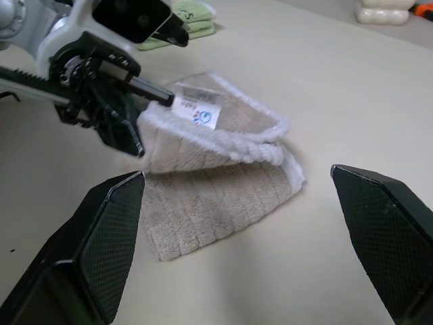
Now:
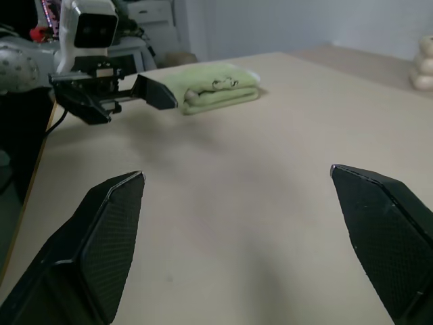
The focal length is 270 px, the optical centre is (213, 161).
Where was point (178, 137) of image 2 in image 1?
hidden
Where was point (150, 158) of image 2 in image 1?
hidden
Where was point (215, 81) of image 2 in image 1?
hidden
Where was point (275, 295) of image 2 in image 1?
[242, 190]
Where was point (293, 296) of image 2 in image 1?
[257, 189]
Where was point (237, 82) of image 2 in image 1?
[191, 15]
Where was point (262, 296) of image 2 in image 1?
[231, 192]
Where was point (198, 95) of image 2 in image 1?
hidden
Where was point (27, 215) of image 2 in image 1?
out of view
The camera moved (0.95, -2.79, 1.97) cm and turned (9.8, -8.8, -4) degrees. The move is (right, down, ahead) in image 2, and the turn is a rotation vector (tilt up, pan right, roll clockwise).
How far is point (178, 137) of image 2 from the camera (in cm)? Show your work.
Same point in image 1: hidden, so can't triangulate
Depth: about 36.4 cm
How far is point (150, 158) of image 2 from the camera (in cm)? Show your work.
Same point in image 1: hidden, so can't triangulate
Depth: about 32.4 cm
